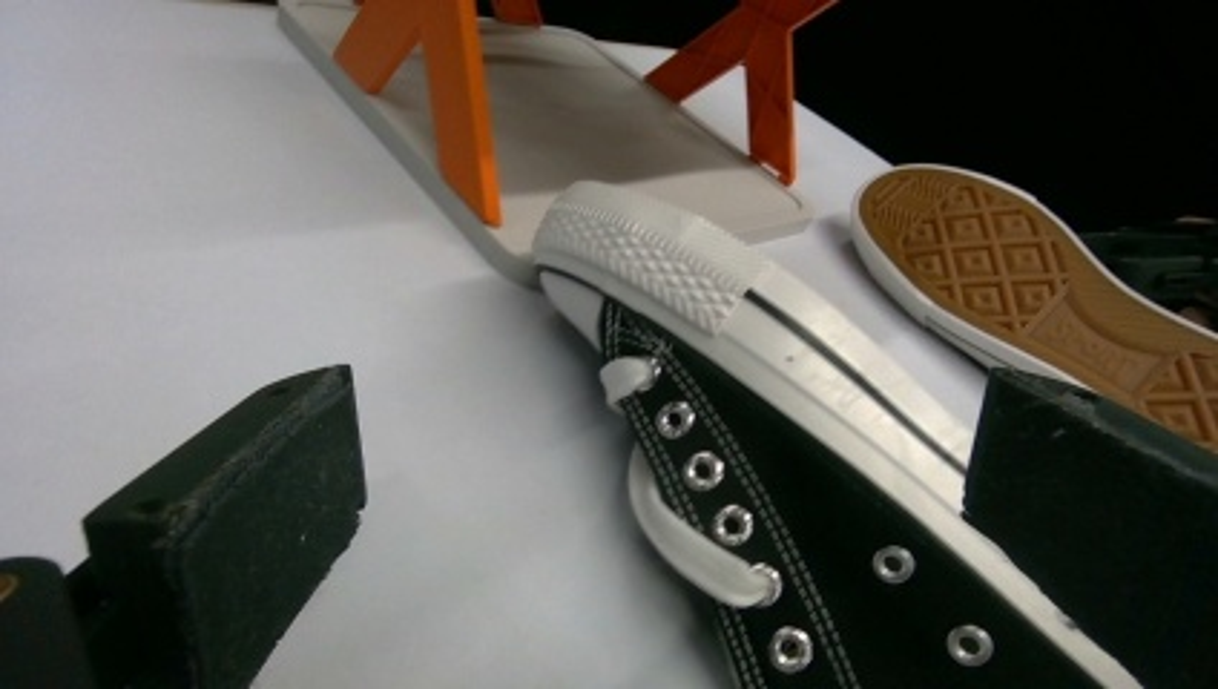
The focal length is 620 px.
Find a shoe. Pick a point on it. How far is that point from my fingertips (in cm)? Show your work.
Where the fingertips would meet: at (665, 380), depth ≈ 11.2 cm
Shoe: at (800, 452), depth ≈ 14.8 cm
Ahead = object depth − fingertip depth = 14.8 − 11.2 = 3.6 cm
Right of the fingertips ≈ 3.5 cm
Down from the fingertips ≈ 1.9 cm
Total distance = √(ahead² + right² + down²) = √(3.6² + 3.5² + 1.9²) = 5.4 cm
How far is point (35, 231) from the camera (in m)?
0.18
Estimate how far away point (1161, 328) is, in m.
0.30
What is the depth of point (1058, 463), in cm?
7.6
